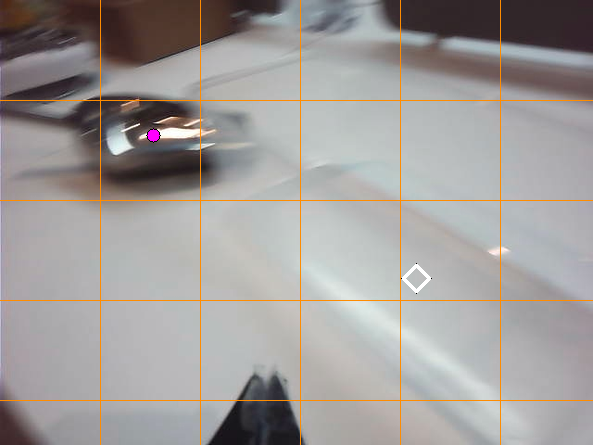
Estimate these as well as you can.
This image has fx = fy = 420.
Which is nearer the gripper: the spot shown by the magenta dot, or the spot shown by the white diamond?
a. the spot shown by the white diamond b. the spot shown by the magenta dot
a.
